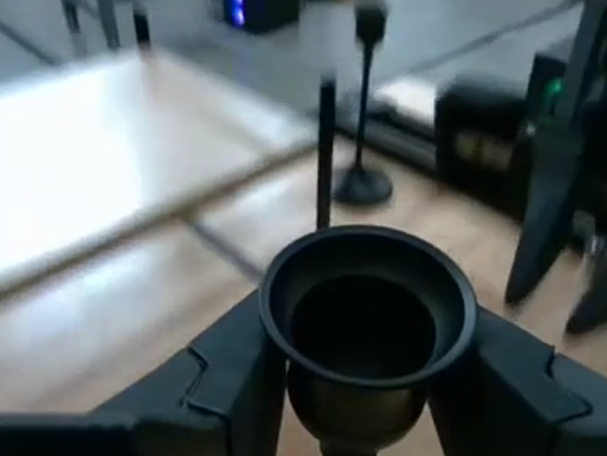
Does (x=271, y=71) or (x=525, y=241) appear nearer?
(x=525, y=241)

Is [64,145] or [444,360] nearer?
[444,360]

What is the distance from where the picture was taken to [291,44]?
3.299 metres

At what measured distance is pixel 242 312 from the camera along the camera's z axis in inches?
3.52

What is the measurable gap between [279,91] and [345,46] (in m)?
0.735

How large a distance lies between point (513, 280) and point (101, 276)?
1.069 ft

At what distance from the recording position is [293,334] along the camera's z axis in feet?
0.320

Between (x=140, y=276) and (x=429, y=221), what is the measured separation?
249mm

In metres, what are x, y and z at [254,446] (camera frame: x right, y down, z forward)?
(-0.007, 0.030, 0.074)

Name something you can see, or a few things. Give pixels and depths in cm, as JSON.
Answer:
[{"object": "black candle stick holder", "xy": [369, 317], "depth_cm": 10.5}]

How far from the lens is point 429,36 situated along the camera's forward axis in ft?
11.014

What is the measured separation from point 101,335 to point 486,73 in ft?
9.502

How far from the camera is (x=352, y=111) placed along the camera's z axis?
614 mm

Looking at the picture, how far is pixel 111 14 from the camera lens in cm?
310.9

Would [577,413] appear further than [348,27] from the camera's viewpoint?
No

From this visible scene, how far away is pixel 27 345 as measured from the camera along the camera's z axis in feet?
1.218

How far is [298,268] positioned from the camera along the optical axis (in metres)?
0.098

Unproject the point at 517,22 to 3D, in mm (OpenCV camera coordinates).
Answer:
(1399, -1346, 3536)
